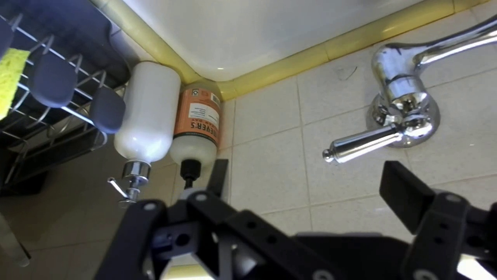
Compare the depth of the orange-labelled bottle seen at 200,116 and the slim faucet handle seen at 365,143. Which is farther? I'd go with the orange-labelled bottle.
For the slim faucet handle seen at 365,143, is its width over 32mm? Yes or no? no
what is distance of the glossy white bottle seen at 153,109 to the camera 37cm.
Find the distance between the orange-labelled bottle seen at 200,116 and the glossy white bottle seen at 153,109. About 7cm.
